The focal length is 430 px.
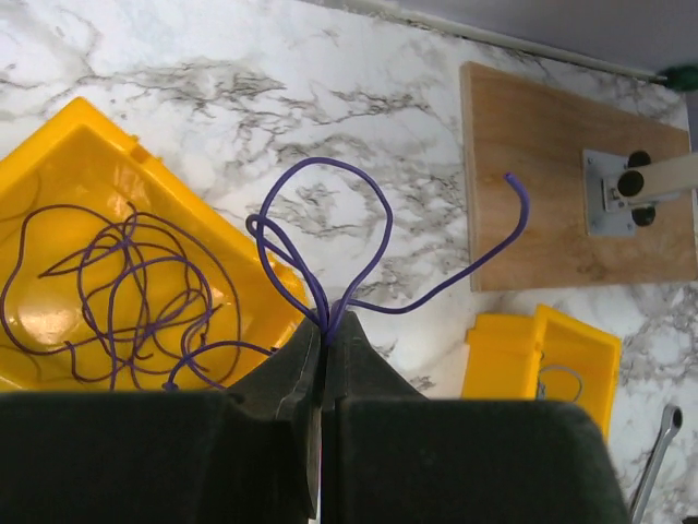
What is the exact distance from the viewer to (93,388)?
0.804ft

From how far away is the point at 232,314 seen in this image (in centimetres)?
29.1

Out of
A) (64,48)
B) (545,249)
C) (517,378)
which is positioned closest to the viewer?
(64,48)

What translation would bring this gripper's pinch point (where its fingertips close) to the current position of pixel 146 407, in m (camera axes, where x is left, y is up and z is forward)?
(0.009, 0.008, -0.116)

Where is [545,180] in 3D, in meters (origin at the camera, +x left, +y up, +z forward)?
(-0.207, 0.092, 0.453)

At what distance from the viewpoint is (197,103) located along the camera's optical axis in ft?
0.965

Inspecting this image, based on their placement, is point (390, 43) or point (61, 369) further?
point (390, 43)

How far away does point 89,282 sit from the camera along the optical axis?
0.823 feet

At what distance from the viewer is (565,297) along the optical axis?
0.481 metres

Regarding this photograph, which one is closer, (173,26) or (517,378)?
(173,26)

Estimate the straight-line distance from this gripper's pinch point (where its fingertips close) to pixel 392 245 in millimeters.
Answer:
225

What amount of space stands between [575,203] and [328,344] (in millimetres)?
457

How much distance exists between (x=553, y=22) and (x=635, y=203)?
214mm

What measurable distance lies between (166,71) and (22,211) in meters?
0.131

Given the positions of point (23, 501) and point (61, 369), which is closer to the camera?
point (23, 501)

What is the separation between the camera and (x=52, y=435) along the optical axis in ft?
0.103

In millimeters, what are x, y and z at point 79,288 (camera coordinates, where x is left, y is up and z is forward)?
(159, -13, 246)

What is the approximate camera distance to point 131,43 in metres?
0.276

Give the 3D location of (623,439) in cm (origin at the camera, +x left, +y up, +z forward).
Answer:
(-33.6, -21.3, 52.3)

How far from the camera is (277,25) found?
326 millimetres

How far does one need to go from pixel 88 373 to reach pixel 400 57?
0.347 m

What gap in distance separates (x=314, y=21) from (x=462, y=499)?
1.253ft

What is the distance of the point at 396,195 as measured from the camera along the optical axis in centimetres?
37.2

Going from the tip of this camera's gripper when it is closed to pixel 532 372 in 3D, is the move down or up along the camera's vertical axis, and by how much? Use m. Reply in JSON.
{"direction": "down", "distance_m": 0.063}

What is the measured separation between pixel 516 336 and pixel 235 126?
0.275 meters

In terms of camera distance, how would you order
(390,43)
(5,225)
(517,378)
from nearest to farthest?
(5,225) → (517,378) → (390,43)

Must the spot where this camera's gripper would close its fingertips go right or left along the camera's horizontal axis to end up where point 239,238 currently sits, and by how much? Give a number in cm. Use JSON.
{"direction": "left", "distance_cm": 5.3}
